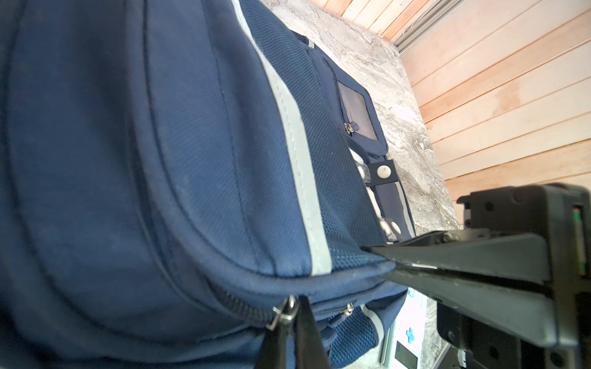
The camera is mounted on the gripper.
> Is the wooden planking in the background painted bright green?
No, it's a light natural wood colour.
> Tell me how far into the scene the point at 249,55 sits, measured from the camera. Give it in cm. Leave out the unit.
9.5
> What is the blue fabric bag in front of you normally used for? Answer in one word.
Carrying
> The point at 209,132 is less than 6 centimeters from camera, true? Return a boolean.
False
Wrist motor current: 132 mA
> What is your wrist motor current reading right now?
My wrist motor current is 132 mA.
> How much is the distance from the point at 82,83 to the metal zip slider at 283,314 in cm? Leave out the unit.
10.6
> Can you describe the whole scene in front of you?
A navy blue fabric bag with zips, mesh panels and pale reflective strips fills much of the view. My dark gripper fingers are reaching in close to it. Behind it are a grey, marbled-looking surface and light wooden planks.
